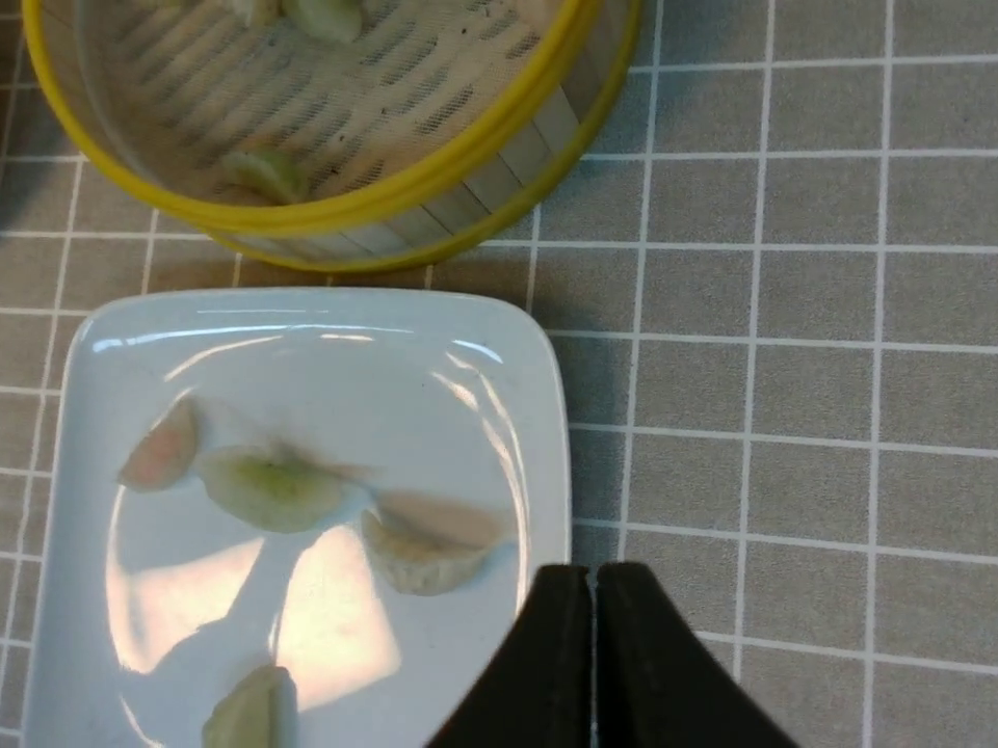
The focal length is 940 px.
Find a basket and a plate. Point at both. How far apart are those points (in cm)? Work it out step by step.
Basket: pixel (435, 121), depth ≈ 39.3 cm
Plate: pixel (401, 380), depth ≈ 40.7 cm
Difference across the image ≈ 10.9 cm
Depth difference = 40.7 - 39.3 = 1.4 cm
Straight-line distance = sqrt(difference across the image^2 + depth difference^2) = sqrt(10.9^2 + 1.4^2) = 11.0 cm
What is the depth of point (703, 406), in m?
0.384
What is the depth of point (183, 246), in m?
0.459
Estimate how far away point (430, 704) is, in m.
0.382
